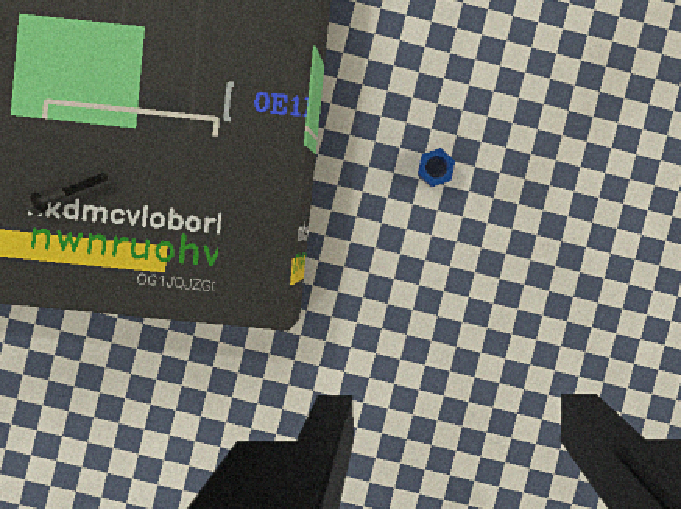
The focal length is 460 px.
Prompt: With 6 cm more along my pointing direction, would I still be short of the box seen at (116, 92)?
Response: No

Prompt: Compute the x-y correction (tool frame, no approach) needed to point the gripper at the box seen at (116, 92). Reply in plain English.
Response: 11.2 cm left and 9.7 cm up, roughly.

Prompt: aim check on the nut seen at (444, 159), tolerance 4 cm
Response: No

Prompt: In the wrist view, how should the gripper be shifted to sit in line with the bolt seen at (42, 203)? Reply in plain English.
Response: Shift 13.4 cm left and 5.9 cm up.

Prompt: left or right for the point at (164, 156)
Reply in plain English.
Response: It's left for the point at (164, 156).

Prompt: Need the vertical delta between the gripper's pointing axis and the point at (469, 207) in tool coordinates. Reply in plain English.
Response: Just 5.8 cm up.

